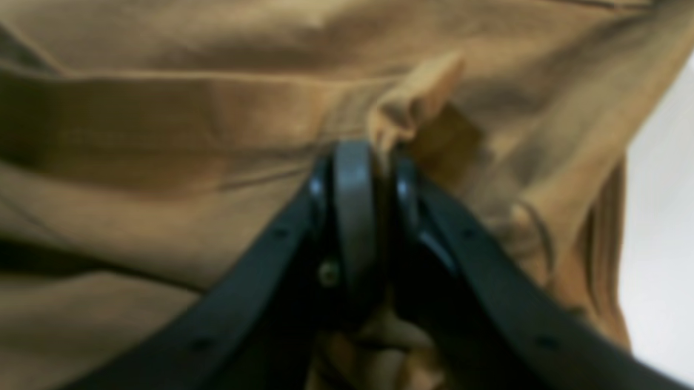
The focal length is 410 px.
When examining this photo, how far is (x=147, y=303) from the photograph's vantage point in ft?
0.418

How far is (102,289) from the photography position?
0.422 ft

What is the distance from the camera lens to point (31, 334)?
12.6cm

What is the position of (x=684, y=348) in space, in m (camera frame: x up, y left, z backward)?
(-0.050, -0.110, -0.122)

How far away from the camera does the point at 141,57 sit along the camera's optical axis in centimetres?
13.7

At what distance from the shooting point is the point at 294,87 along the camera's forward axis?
13.3 cm

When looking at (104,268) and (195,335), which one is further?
(104,268)

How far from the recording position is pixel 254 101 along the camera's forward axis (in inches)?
5.21

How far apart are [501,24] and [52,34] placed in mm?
147

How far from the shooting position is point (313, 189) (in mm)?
98

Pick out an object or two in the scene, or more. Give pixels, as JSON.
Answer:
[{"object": "t-shirt", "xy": [126, 121]}]

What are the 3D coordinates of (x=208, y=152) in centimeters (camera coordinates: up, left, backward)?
(1.4, 4.4, -13.5)

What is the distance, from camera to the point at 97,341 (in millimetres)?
125

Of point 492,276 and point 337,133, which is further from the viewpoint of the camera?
point 337,133

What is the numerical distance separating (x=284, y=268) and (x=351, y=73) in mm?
84

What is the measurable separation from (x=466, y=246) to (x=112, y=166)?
0.115 m
